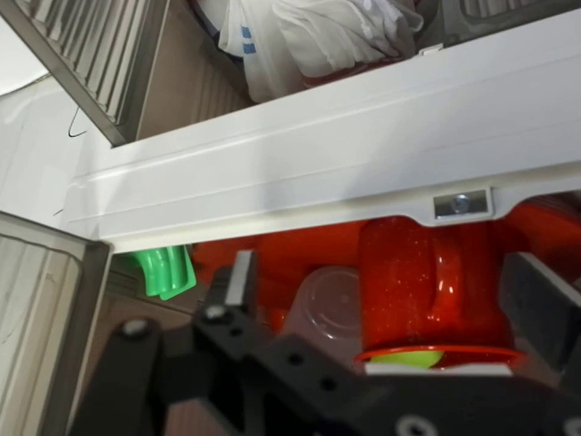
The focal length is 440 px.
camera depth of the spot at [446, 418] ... 3.1 inches
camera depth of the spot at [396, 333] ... 8.8 inches
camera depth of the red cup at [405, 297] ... 9.0 inches
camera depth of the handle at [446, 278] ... 8.6 inches
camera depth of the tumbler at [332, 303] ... 12.8 inches
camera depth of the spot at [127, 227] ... 9.4 inches
